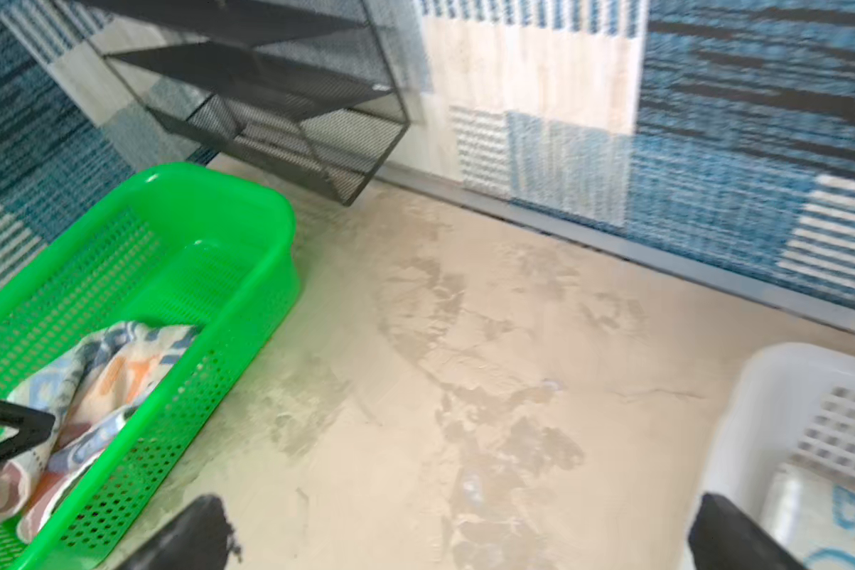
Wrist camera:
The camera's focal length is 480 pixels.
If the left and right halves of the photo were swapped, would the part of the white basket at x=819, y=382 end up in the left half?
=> yes
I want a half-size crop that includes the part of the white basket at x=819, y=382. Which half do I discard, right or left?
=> left
